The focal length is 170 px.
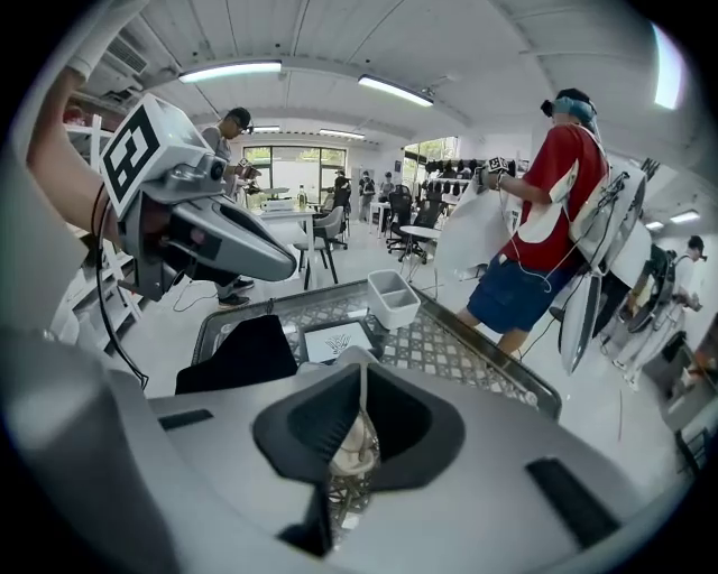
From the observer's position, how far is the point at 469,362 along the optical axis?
31.8 centimetres

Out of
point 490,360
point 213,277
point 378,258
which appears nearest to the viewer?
point 213,277

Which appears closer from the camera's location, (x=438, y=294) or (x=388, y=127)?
(x=438, y=294)

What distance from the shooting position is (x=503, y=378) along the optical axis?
27.4 cm

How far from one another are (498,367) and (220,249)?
500 mm

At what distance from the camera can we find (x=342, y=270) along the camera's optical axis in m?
2.285

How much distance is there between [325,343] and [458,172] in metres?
3.732

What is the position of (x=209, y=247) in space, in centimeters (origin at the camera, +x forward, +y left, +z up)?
(9.3, 11.0, 2.5)

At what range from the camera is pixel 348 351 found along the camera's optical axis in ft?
0.879

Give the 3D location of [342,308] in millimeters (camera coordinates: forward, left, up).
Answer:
(460, 62, -74)

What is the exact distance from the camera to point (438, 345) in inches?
14.37

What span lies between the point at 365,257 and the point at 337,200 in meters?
0.997

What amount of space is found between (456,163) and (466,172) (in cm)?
28.9

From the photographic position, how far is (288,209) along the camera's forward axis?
1.322 meters

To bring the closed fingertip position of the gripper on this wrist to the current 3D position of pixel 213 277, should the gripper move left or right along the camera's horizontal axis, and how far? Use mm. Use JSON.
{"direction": "left", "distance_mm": 135}

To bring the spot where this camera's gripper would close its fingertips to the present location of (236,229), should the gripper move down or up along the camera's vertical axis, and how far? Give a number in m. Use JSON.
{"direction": "up", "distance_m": 0.093}

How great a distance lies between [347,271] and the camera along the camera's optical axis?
7.459ft

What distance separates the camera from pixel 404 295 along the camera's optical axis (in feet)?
1.409

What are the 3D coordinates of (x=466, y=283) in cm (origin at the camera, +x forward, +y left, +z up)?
(219.5, -143.3, -1.6)

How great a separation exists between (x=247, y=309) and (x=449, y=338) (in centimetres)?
53.4

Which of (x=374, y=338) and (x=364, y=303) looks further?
(x=364, y=303)

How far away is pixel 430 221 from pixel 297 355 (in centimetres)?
285.4

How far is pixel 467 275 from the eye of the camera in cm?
240.4

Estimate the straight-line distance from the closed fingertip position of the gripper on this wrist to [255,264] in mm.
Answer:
105

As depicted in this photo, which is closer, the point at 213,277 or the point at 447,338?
the point at 213,277

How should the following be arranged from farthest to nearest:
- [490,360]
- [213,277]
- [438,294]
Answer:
[438,294], [490,360], [213,277]

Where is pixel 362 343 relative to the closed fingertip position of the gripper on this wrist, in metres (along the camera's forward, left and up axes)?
(0.227, -0.002, -0.073)
